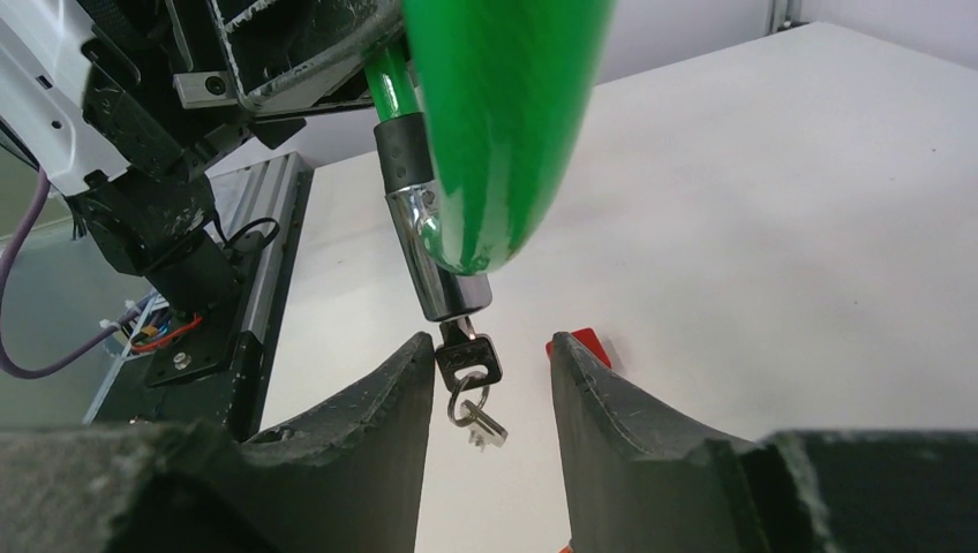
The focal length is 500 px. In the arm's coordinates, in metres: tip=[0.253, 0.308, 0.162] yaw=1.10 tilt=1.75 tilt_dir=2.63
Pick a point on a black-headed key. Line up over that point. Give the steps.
Black-headed key: pixel (468, 360)
Spot straight below the gripper: (490, 336)
Error right in the image: about -0.006 m
Error up in the image: about -0.008 m
Image right, in the arm's axes = (cos(yaw), sin(yaw)) = (cos(1.10), sin(1.10)) = (0.454, 0.891)
Image up, in the arm's axes = (-sin(yaw), cos(yaw)) = (-0.891, 0.454)
Move = error right * image right + error up * image up = -0.006 * (0.454, 0.891) + (-0.008) * (-0.891, 0.454) = (0.004, -0.009) m
Goal = tip + move = (0.253, 0.308) + (0.004, -0.009) = (0.257, 0.299) m
Length of the move = sqrt(0.004^2 + (-0.009)^2) = 0.010 m
Already lined up (within 0.02 m)? 0.010 < 0.02, so yes
